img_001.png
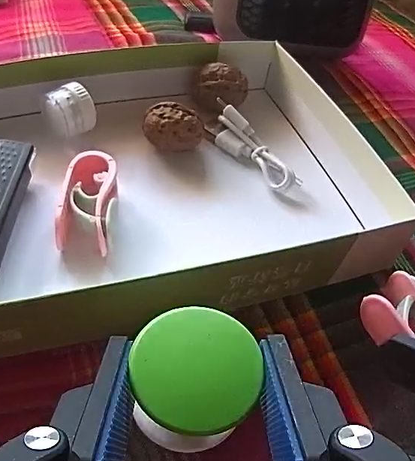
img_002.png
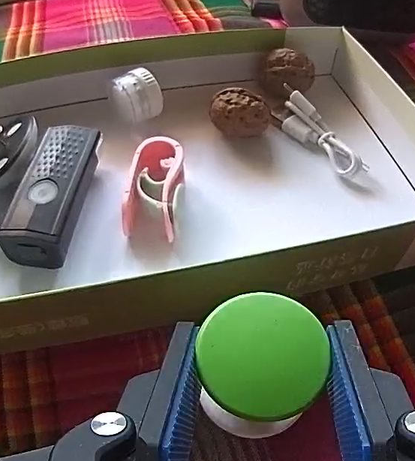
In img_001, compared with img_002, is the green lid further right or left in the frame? Left
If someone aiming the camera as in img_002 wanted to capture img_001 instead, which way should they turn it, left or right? Right
